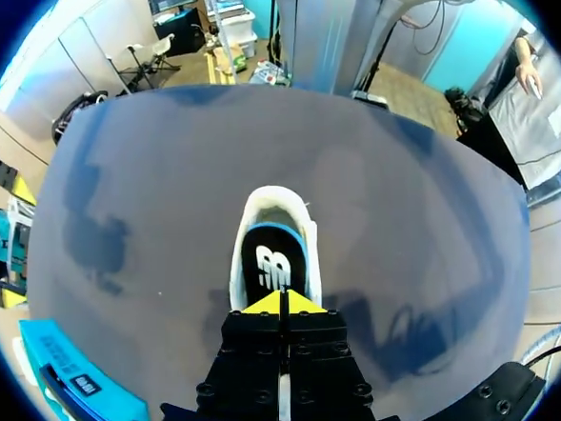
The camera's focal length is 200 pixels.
<question>Range to the point at (x=315, y=161)? Measure in cm. Reply in plain English.</question>
<answer>Somewhere near 29.1 cm.</answer>
<question>Identify whichever of the point at (x=309, y=310) and the point at (x=137, y=176) lies farther from the camera. Reply in plain English.</question>
<answer>The more distant is the point at (x=137, y=176).</answer>
<question>which one closer to camera, the point at (x=334, y=121) or the point at (x=284, y=61)? Reply in plain English.</question>
<answer>It looks like the point at (x=334, y=121) is nearer.</answer>
<question>Which one is farther, camera-wise: the point at (x=414, y=322) or the point at (x=250, y=81)? Reply in plain English.</question>
<answer>Looks like the point at (x=250, y=81).</answer>
<question>how far away is the point at (x=309, y=310) from the point at (x=284, y=61)
Measure in cm. Reply in plain English.</question>
<answer>Around 84.4 cm, point to point.</answer>
<question>What is the true 3D distance from the point at (x=250, y=81) to the point at (x=315, y=161)? Measure in cm. Reply in plain English.</question>
<answer>I get 94.9 cm.</answer>
